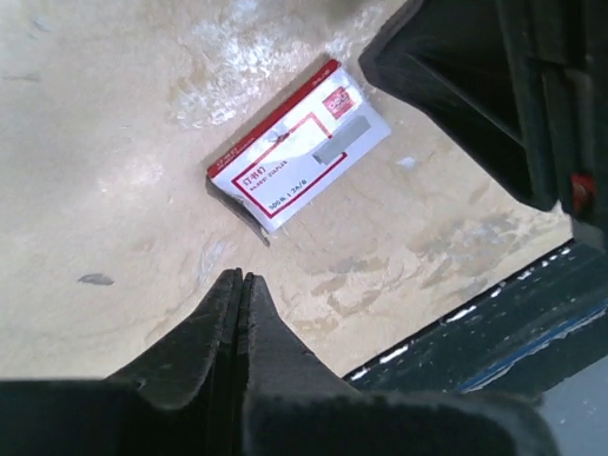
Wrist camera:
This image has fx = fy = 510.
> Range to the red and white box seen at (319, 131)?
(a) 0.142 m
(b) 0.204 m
b
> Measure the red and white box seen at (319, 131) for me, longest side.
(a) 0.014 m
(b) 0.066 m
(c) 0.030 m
b
